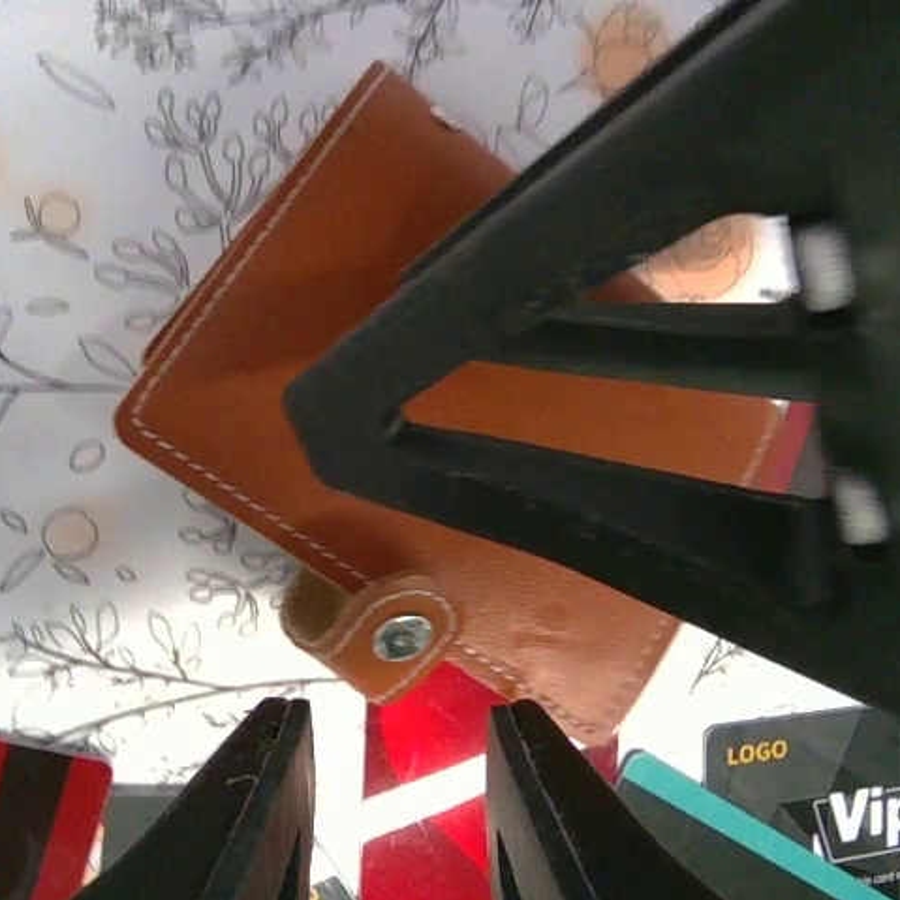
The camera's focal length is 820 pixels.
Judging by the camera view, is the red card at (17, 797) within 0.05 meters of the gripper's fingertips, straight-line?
no
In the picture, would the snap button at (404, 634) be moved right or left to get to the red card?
left
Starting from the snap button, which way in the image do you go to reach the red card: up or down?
down
